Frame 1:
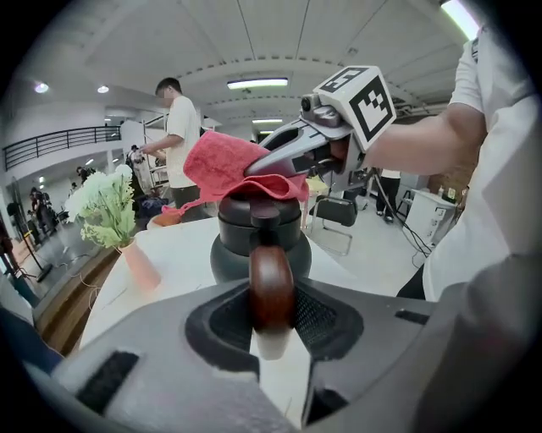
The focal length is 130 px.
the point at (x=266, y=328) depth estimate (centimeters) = 7.3
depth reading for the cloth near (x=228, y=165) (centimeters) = 14.4
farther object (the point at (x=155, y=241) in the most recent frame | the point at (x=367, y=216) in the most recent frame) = point at (x=367, y=216) in the most recent frame
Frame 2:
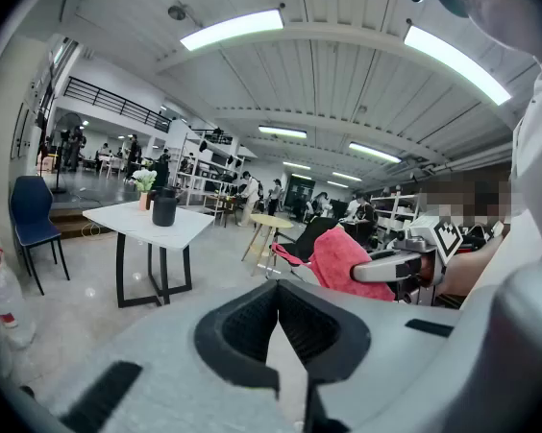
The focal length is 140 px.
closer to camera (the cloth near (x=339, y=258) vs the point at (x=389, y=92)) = cloth near (x=339, y=258)
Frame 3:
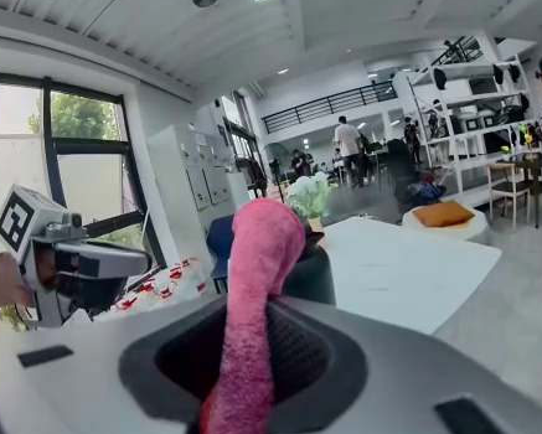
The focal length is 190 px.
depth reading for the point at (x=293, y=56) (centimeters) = 211.7
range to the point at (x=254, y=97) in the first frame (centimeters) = 306.1
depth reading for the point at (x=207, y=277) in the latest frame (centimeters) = 186.2
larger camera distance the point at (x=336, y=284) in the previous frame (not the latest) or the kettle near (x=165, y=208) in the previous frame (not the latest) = kettle near (x=165, y=208) in the previous frame (not the latest)
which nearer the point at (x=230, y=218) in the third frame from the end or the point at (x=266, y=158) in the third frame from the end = point at (x=230, y=218) in the third frame from the end
